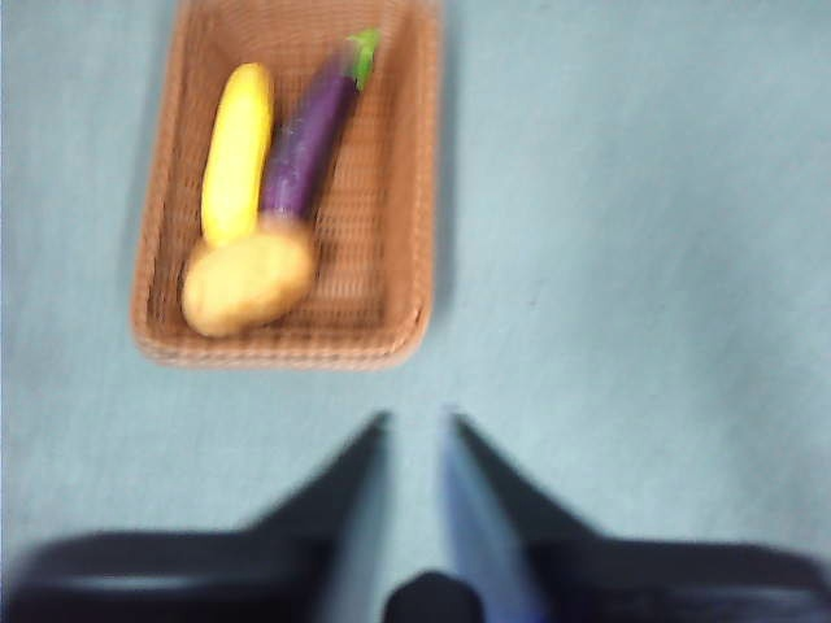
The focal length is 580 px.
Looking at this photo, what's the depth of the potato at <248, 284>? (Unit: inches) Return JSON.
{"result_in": 15.1}
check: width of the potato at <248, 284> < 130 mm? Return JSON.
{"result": true}
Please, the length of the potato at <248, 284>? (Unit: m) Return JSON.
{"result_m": 0.095}
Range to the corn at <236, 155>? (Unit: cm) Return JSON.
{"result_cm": 42.8}
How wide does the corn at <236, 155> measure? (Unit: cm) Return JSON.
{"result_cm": 4.0}
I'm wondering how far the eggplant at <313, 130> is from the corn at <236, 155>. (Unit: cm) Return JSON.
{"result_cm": 5.9}
